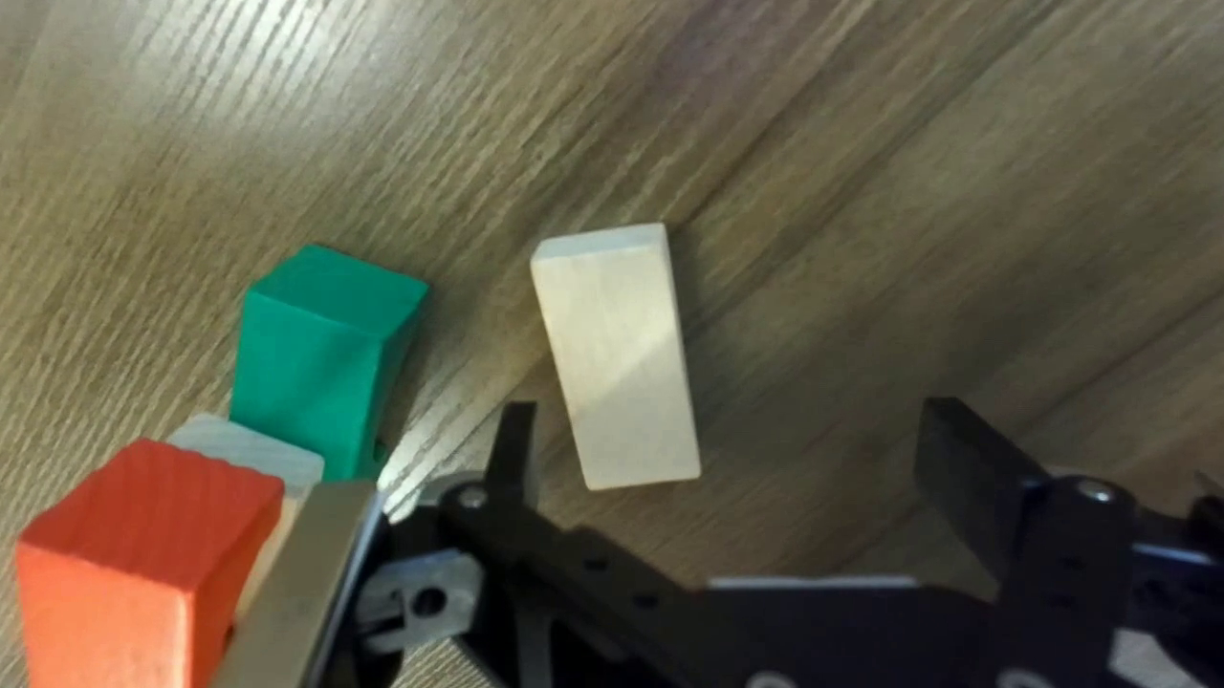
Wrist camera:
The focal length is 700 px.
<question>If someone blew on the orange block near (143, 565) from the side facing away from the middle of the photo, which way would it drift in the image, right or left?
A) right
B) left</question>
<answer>A)</answer>
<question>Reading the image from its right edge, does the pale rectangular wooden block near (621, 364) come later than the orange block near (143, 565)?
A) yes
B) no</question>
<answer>B)</answer>
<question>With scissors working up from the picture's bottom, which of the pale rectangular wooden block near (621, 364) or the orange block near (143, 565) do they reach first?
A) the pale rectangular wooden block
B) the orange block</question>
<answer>B)</answer>
